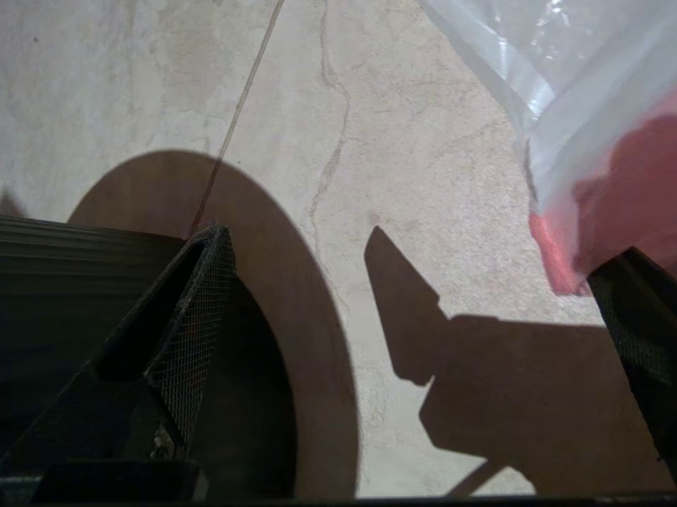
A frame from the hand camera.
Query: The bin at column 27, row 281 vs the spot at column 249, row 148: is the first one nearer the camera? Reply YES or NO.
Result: YES
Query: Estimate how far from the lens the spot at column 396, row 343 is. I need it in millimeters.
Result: It's 175 mm away.
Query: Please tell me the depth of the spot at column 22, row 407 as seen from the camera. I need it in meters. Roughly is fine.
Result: Its depth is about 0.12 m.
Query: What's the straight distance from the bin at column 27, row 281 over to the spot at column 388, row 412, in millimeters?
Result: Around 131 mm, point to point.
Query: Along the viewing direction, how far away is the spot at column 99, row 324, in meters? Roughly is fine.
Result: Its depth is about 0.15 m.
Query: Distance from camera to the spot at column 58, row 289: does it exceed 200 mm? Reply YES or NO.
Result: NO
